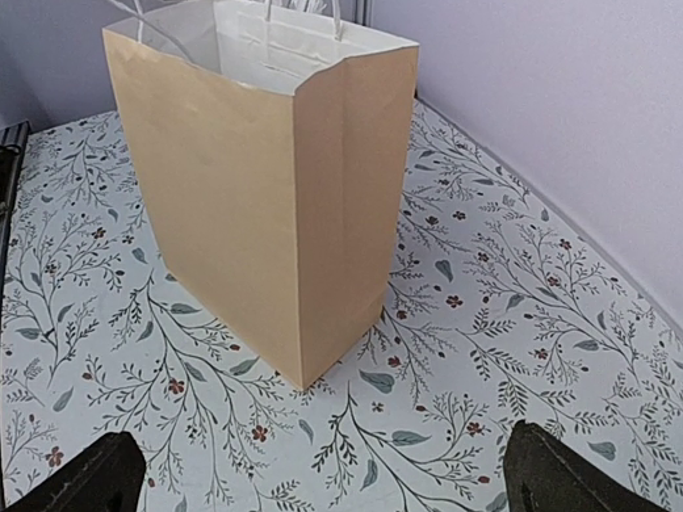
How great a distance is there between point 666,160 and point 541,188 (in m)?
0.21

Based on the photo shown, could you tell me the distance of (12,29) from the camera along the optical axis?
572 mm

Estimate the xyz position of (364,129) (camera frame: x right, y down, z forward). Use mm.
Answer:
(14, -73, 252)

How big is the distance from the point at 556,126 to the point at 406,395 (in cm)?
42.2

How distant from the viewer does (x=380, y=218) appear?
31.9 cm

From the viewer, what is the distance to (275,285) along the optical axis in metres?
0.29

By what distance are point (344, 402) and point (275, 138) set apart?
25.0 cm

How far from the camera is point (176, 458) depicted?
1.061 ft

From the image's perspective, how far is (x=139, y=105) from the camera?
11.32 inches

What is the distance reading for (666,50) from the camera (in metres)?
0.37

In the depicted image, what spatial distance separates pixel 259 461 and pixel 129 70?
1.030 ft

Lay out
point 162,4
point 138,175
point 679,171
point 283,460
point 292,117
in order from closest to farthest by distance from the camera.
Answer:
1. point 292,117
2. point 283,460
3. point 138,175
4. point 679,171
5. point 162,4

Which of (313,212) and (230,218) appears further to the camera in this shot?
(230,218)

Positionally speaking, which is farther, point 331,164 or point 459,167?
point 459,167

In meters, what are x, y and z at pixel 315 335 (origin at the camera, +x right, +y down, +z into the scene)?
(-0.019, 0.059, 0.331)

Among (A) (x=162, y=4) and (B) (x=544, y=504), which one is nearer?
(B) (x=544, y=504)

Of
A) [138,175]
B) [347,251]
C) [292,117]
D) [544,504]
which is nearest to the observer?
[544,504]

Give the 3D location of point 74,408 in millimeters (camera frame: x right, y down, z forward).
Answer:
(-239, 143, 340)

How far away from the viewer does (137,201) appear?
545 mm

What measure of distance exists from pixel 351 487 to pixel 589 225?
459 millimetres

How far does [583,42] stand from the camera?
46.4 cm

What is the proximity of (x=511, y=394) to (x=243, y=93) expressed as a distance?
343mm

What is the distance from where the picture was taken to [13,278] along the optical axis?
0.43m
